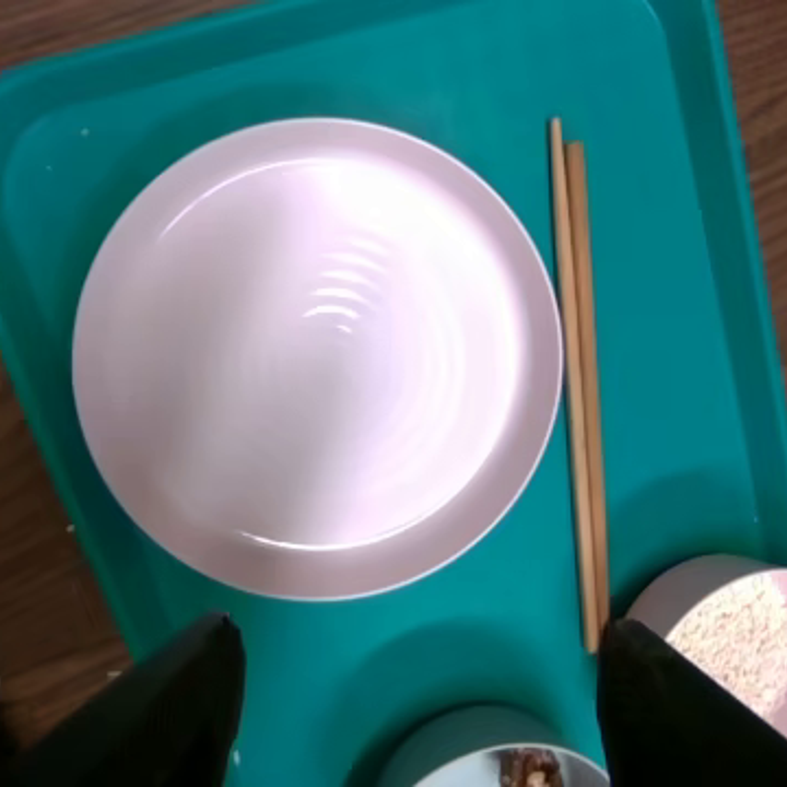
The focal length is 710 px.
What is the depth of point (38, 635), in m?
0.291
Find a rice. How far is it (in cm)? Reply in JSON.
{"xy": [735, 635], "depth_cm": 34.2}
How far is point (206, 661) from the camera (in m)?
0.079
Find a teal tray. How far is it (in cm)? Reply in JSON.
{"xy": [453, 68], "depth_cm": 28.2}
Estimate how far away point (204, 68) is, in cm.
26.4
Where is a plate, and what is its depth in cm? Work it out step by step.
Location: (318, 342)
Opposite edges: (73, 358), (560, 358)
Apparent span = 560 - 73 = 487 px
True span: about 18.8 cm
Distance = focal length * true span / apparent span = 710 * 18.8 / 487 = 27.4 cm
